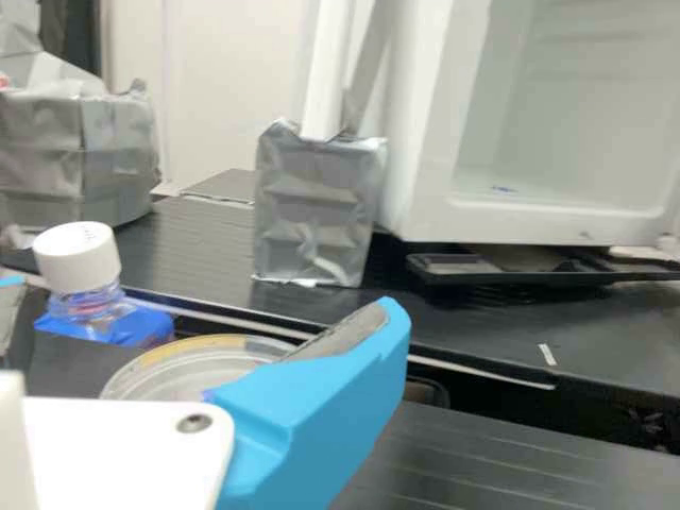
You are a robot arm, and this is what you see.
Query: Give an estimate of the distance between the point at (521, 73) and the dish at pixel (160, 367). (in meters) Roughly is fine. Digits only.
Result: 0.64
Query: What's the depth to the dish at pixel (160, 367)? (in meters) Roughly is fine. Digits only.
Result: 0.21
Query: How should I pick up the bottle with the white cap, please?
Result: Gently by its sides, keeping it upright.
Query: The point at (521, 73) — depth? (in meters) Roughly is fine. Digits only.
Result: 0.66
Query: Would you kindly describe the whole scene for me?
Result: A gripper with a blue finger reaches in from the bottom, near a clear round dish and a white-capped bottle. Behind them, a black surface holds objects covered in silvery-grey tape and a large white box-like unit with an open front. The background is a pale wall, and the photo is slightly blurry.
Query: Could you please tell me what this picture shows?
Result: It shows a blue and white gripper in front of a black work surface with several objects on and around it, including some wrapped in grey tape.
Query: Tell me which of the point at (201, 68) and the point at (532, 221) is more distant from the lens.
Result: point at (201, 68)
